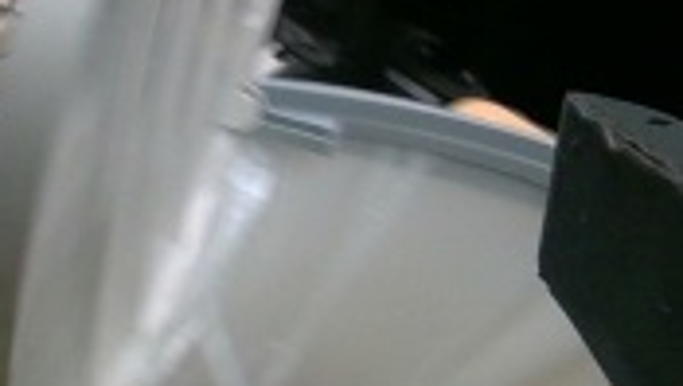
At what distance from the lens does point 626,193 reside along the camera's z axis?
9.4 centimetres

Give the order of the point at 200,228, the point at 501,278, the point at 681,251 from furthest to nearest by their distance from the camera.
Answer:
the point at 501,278 > the point at 200,228 > the point at 681,251

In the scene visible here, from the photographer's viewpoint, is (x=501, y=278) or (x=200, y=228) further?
(x=501, y=278)

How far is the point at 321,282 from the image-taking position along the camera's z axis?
0.889 ft

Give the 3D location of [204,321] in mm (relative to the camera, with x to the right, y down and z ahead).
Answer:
(-43, 40, 261)

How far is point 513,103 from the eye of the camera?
1.725 metres

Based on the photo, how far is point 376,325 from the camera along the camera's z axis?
0.911 ft

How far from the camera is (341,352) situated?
0.924 ft

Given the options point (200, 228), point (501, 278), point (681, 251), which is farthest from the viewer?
point (501, 278)

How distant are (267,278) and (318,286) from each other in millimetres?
16

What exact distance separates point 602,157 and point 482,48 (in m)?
1.671

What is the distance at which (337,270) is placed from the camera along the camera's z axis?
0.270 metres

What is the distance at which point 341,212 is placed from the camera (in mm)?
262

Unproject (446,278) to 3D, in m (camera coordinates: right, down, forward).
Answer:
(0.031, 0.026, 0.270)

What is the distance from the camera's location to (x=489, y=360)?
27.8 cm

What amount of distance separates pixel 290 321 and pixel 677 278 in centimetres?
19.7

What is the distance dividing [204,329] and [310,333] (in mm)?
36

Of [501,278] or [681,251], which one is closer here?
[681,251]

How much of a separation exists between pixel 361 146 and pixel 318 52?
1667 millimetres

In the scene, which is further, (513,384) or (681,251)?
(513,384)

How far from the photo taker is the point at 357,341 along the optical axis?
11.02 inches

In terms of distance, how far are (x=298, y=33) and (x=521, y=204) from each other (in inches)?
67.85

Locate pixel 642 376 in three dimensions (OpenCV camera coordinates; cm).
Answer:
(3.1, 1.9, 9.4)
